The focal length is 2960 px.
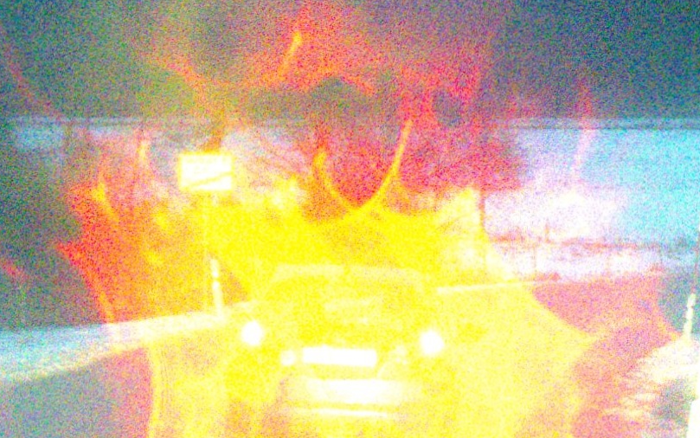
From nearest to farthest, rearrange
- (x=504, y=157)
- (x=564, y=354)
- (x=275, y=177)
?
(x=564, y=354) → (x=275, y=177) → (x=504, y=157)

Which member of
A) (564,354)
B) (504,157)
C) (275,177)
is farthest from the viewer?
(504,157)

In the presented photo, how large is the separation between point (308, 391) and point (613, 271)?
4.27 m

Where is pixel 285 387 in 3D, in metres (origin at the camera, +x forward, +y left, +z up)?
(20.71, 0.44, -1.17)

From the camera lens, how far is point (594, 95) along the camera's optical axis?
2435 centimetres

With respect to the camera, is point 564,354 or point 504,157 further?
point 504,157

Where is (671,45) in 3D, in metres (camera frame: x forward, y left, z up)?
(24.11, -2.60, 1.39)

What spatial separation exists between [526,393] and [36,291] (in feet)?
136

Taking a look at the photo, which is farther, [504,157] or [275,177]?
[504,157]

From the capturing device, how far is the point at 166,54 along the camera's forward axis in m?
48.9

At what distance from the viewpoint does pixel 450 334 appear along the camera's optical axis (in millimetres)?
20694

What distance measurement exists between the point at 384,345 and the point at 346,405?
49 cm

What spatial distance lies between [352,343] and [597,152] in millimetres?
4340

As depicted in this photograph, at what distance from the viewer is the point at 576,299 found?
2419cm

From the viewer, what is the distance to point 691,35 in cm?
2398

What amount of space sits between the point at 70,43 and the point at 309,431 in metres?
28.7

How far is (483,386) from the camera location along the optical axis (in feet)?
67.4

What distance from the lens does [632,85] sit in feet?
79.6

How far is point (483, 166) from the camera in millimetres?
74716

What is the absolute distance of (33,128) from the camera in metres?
48.8

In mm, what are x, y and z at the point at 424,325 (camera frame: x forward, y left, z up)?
(20748, -522, -745)

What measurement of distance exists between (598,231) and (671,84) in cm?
132
